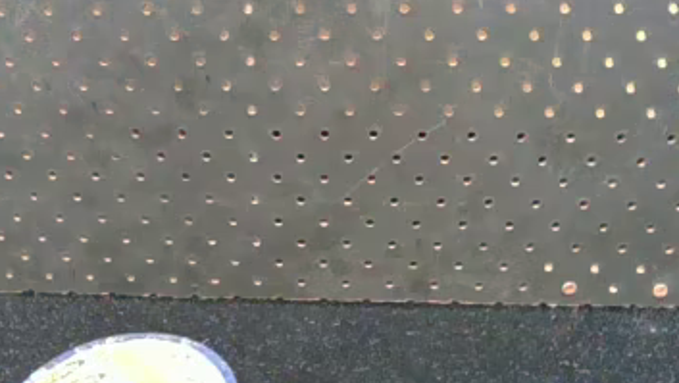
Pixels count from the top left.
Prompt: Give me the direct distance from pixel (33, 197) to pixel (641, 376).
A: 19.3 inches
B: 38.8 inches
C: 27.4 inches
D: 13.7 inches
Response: D

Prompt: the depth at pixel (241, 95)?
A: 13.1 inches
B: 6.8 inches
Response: A

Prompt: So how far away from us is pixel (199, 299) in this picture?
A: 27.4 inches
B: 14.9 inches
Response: B

